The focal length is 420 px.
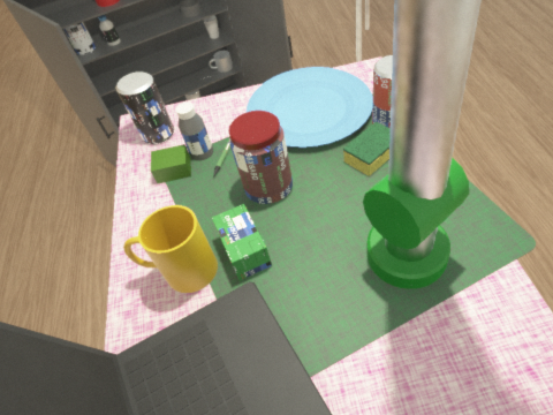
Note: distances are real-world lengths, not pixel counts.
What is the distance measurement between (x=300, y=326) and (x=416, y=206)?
0.226m

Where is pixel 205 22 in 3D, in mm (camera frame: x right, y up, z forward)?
(-353, 936, 2200)

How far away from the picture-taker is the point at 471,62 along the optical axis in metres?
2.377

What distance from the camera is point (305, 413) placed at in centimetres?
47.5

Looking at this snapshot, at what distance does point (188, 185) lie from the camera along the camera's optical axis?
0.760 m

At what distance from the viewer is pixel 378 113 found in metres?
0.742

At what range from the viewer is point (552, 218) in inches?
64.59

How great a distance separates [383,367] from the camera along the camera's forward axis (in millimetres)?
506

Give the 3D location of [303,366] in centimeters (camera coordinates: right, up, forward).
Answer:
(3.4, -19.4, 51.2)

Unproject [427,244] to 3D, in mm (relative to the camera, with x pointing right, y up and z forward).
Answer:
(195, -48, 530)

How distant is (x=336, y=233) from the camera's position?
64.3cm

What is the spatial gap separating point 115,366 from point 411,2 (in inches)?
20.42

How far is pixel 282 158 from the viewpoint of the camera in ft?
2.115

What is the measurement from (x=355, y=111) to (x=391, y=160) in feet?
1.245

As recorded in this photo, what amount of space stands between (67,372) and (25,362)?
5.0cm

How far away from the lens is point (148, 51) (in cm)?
221.8
